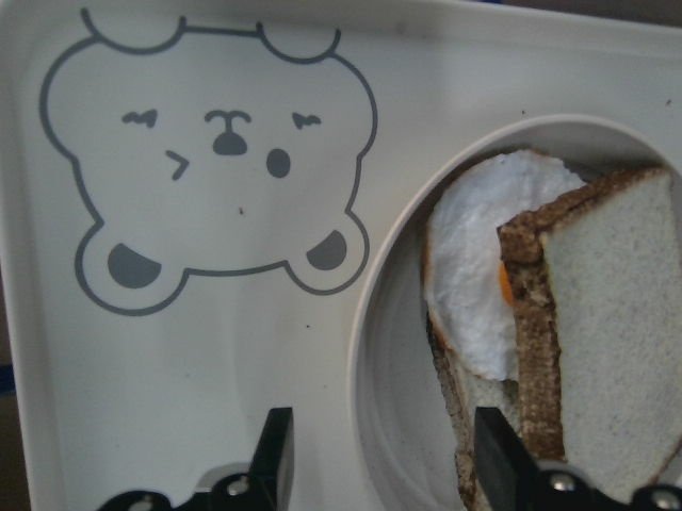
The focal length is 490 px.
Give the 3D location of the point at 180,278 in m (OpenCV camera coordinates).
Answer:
(-0.062, 0.009, 0.185)

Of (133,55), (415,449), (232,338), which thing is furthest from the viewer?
(415,449)

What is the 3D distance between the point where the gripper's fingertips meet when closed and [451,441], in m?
0.078

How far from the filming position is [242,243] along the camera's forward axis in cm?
19.0

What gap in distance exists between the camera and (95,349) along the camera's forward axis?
0.584ft

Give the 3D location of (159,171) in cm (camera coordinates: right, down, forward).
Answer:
(-6.8, -3.0, 17.9)

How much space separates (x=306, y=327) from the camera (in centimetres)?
20.0

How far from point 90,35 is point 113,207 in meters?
0.059

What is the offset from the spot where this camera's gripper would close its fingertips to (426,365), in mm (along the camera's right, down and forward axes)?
(24, -10, 56)

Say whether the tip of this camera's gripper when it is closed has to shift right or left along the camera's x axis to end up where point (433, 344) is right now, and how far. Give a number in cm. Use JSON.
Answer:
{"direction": "right", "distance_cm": 2.6}

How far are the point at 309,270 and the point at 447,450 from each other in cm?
10.6

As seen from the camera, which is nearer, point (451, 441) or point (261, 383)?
point (261, 383)

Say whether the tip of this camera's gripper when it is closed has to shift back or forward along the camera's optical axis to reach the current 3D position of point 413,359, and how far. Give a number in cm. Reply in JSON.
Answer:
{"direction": "forward", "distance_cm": 5.4}

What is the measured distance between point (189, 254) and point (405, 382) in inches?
4.14

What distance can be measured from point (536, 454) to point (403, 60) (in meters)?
0.162

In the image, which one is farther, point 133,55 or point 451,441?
point 451,441

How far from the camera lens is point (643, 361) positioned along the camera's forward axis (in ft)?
0.698

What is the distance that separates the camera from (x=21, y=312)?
16.6cm

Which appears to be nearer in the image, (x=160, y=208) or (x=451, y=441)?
(x=160, y=208)

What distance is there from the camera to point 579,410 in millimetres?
201

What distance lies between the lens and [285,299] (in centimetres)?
19.6

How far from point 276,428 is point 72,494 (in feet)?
0.313

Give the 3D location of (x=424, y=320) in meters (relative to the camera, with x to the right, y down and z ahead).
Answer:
(0.034, 0.029, 0.214)

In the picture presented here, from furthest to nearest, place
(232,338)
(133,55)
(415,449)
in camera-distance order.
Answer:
1. (415,449)
2. (232,338)
3. (133,55)

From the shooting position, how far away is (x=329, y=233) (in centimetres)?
19.8

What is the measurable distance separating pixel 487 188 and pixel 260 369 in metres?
0.115

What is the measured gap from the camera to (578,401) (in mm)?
199
